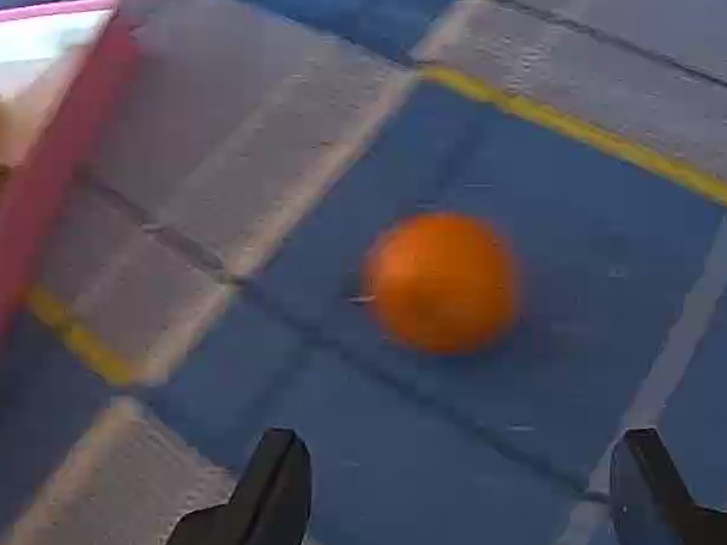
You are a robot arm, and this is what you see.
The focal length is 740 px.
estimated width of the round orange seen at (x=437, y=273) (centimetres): 4.1
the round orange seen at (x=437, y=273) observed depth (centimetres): 19.3
